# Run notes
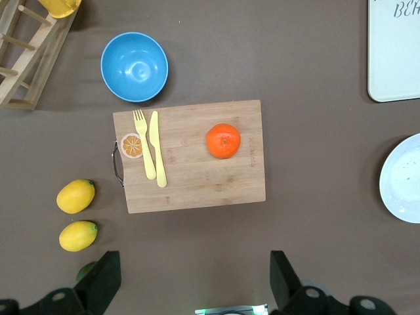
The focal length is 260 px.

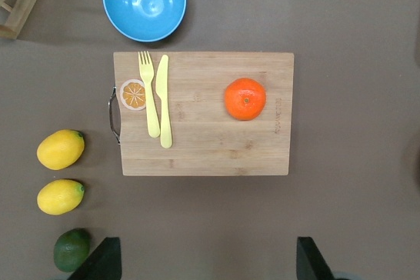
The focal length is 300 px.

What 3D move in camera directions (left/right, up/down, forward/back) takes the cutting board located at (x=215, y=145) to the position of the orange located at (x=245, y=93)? right 5.5cm, up 9.1cm, back 7.4cm
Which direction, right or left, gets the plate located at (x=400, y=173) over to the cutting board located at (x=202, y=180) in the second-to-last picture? left
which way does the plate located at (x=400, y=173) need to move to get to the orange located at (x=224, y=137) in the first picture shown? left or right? left
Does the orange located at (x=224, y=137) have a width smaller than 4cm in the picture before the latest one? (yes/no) no
